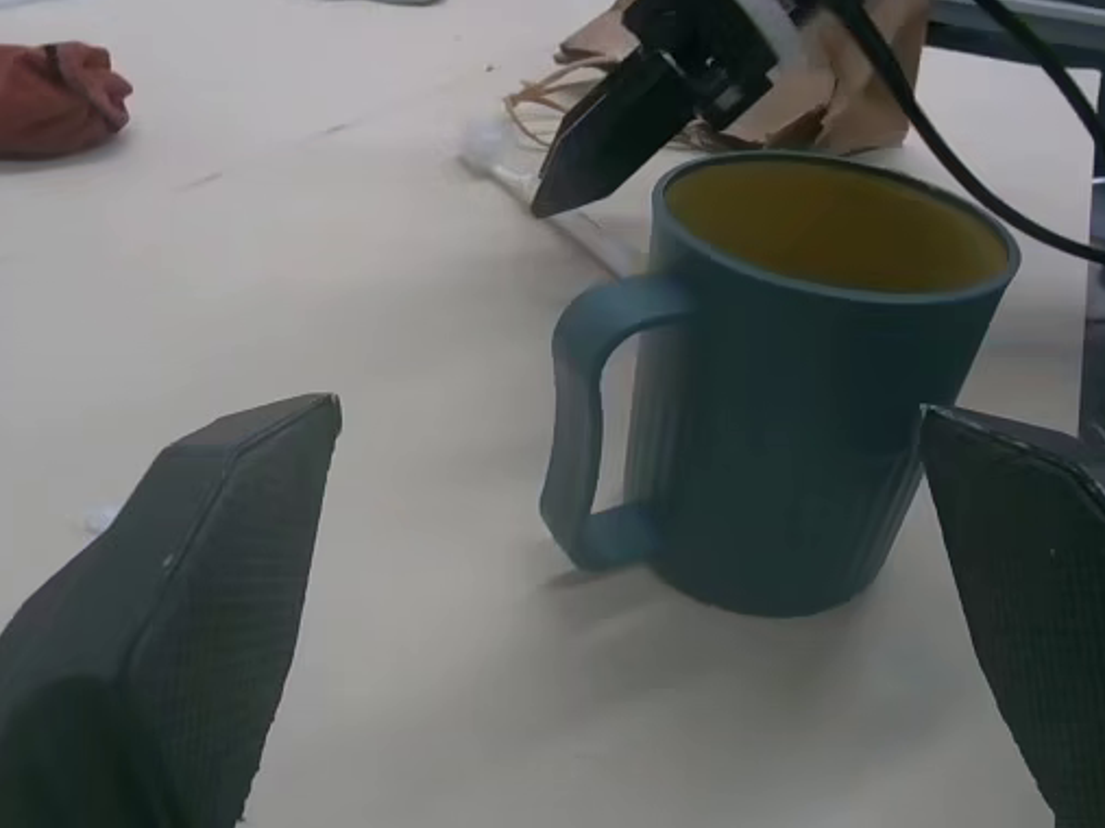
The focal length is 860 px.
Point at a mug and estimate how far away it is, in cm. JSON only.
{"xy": [800, 378], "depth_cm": 17.3}
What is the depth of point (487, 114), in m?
0.512
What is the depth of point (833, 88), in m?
0.458
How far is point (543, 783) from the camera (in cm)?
17.3
